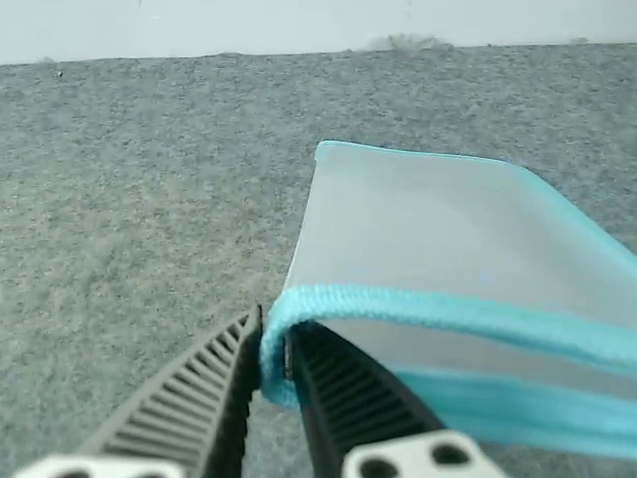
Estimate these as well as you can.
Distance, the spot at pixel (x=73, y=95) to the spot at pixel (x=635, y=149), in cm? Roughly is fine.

They're about 38cm apart.

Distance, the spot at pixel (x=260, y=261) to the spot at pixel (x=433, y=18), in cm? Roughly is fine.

They're about 27cm apart.

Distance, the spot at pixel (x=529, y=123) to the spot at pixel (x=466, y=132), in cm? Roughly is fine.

They're about 4cm apart.

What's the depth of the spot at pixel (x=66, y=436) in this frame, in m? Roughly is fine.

It's 0.19m away.

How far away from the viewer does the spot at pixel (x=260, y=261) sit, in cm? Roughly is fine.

Roughly 24cm from the viewpoint.

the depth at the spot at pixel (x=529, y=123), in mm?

That's 306mm.

